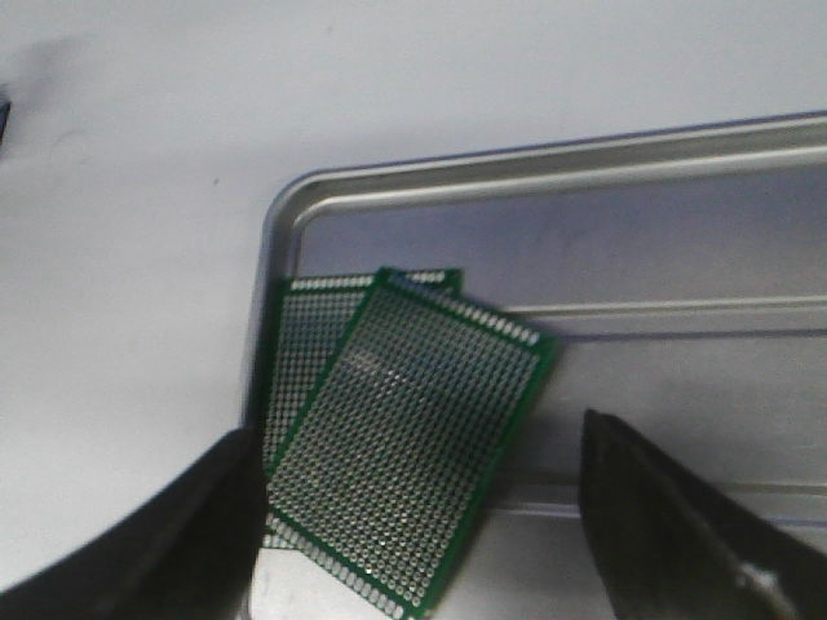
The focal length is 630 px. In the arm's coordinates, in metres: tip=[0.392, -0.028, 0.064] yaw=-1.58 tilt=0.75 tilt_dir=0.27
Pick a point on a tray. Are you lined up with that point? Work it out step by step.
Tray: at (667, 251)
Spot straight below the gripper: (479, 488)
Offset right in the image: about 0.055 m
Offset up in the image: about 0.061 m
Image right, in the arm's axes = (cos(yaw), sin(yaw)) = (cos(-1.58), sin(-1.58)) = (-0.009, -1.000)
Image up, in the arm's axes = (-sin(yaw), cos(yaw)) = (1.000, -0.009)
Move = offset right * image right + offset up * image up = 0.055 * (-0.009, -1.000) + 0.061 * (1.000, -0.009) = (0.061, -0.056) m
Target = tip + move = (0.392, -0.028) + (0.061, -0.056) = (0.453, -0.084) m
Distance to move = sqrt(0.061^2 + (-0.056)^2) = 0.083 m
Lined up (within 0.02 m)? 0.083 >= 0.02, so no
